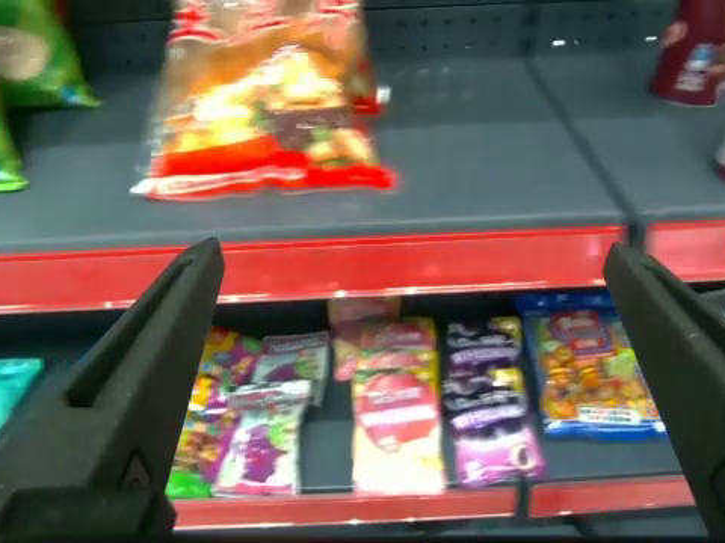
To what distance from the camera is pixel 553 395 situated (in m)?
0.643

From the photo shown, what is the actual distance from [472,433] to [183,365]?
1.934 feet

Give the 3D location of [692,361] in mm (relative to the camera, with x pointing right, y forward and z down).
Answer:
(62, 90, 17)

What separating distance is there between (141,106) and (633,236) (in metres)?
0.448

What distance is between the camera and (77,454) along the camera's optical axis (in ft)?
0.228

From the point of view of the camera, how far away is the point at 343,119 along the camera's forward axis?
34.0cm

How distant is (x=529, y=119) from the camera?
1.383 ft

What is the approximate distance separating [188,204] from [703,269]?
13.81 inches

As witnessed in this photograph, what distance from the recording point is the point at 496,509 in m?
0.608

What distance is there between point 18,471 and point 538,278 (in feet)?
0.992

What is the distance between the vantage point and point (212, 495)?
617mm

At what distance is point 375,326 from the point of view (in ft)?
2.506

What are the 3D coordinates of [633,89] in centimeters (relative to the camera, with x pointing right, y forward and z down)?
(25.4, 45.1, -17.0)

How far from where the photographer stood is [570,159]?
373 mm

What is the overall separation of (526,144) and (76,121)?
0.411 meters

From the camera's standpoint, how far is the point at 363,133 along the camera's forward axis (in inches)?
13.71

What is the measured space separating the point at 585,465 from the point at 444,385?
20.3cm

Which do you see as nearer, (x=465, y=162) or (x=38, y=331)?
(x=465, y=162)

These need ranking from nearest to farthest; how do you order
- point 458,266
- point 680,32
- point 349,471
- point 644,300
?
point 644,300 → point 458,266 → point 680,32 → point 349,471

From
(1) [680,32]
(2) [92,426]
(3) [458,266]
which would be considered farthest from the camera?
(1) [680,32]

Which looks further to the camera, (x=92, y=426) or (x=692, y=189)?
(x=692, y=189)

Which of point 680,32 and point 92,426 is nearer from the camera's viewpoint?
point 92,426

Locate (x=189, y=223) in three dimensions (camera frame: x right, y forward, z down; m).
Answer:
(-0.114, 0.331, -0.032)
